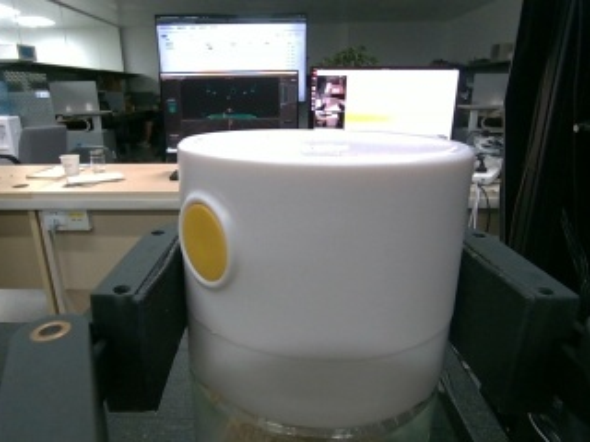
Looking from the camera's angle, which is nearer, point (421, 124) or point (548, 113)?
point (548, 113)

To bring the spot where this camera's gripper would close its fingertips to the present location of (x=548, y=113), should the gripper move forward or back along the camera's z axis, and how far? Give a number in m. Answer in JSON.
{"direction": "forward", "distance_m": 1.029}

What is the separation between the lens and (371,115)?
1.849 m

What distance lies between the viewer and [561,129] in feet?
3.658

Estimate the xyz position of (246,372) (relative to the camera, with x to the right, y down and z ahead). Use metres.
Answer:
(-0.009, 0.028, 0.073)

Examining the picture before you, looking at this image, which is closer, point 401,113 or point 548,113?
point 548,113

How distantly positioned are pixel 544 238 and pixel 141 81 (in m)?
5.460

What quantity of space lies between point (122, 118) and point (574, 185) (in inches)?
186.81

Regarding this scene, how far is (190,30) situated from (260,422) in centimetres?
427.3

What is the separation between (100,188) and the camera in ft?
5.020

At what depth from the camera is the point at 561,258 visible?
4.026 ft

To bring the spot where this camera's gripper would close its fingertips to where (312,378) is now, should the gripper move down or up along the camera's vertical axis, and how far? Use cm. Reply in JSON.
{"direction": "down", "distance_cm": 2.1}

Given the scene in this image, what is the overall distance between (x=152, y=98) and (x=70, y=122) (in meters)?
1.486

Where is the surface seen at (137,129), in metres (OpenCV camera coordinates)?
(-2.041, -1.180, 5.094)

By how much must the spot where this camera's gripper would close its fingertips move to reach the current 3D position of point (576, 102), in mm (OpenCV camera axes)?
(726, -316, 960)

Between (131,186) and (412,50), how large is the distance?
17.841 ft

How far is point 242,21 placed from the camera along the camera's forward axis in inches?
150.87

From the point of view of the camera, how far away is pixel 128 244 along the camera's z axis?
1.512m

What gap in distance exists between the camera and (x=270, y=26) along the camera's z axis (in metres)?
3.844

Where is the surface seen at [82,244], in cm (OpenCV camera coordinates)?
(-84.2, 9.1, 154.4)

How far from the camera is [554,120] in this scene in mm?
1115

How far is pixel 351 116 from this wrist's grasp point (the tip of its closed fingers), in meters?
1.833

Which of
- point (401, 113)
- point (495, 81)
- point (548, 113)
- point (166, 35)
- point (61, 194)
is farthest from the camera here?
point (495, 81)

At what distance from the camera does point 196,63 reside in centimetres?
385.6

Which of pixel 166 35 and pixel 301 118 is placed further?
pixel 166 35

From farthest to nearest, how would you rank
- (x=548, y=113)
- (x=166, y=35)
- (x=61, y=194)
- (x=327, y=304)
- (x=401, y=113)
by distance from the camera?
(x=166, y=35), (x=401, y=113), (x=61, y=194), (x=548, y=113), (x=327, y=304)

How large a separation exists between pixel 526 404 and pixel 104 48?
6457mm
